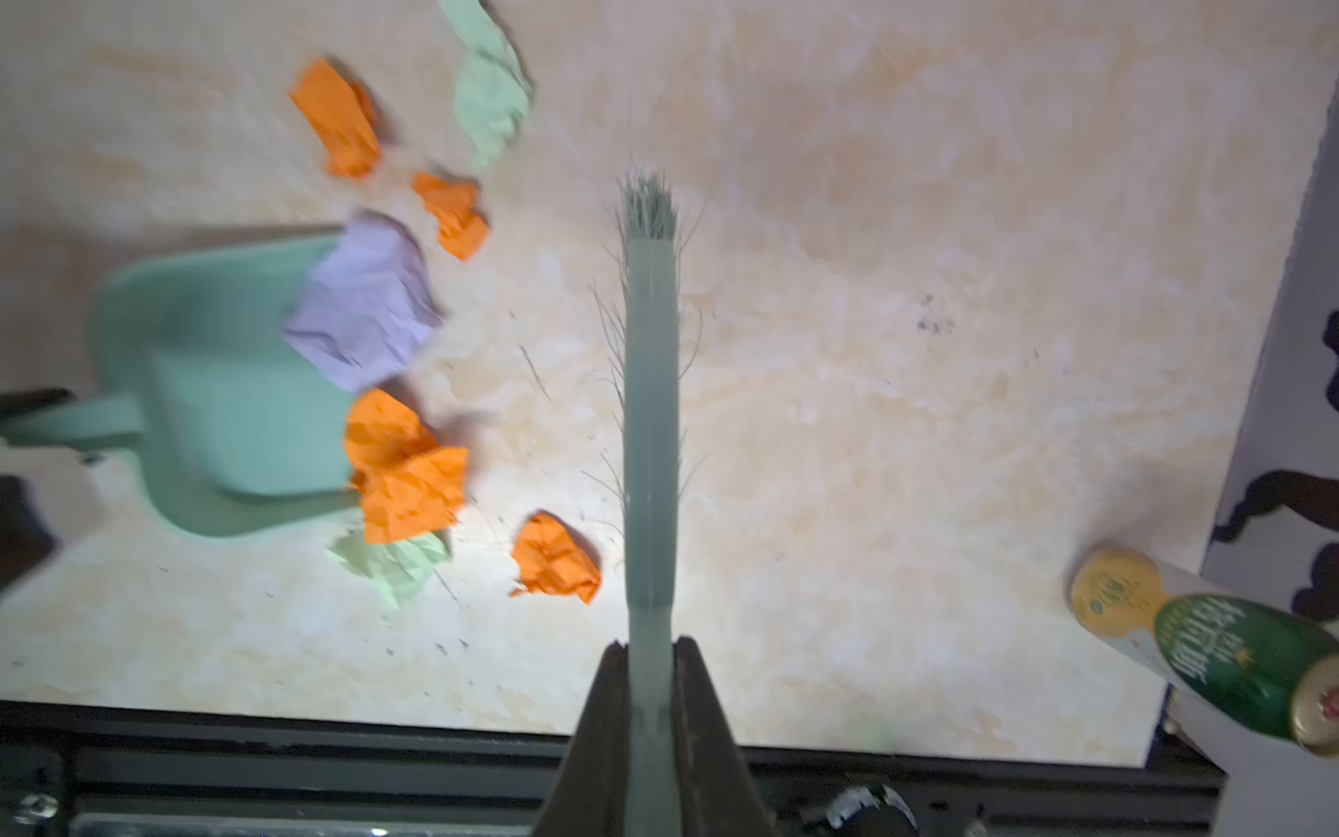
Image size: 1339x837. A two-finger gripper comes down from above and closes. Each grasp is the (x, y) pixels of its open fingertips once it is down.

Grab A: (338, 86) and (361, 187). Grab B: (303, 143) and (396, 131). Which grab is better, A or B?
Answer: B

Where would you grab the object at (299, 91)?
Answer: [[306, 149], [388, 97]]

